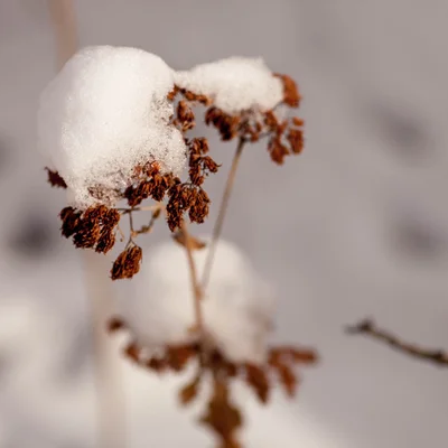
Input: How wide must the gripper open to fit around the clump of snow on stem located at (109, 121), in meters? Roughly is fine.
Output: 0.04 m
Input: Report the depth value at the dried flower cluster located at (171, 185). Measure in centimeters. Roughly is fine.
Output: 22 cm
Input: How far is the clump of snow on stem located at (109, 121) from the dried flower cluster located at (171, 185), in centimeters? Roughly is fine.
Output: 2 cm
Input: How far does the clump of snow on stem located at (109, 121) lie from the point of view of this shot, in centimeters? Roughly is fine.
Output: 22 cm
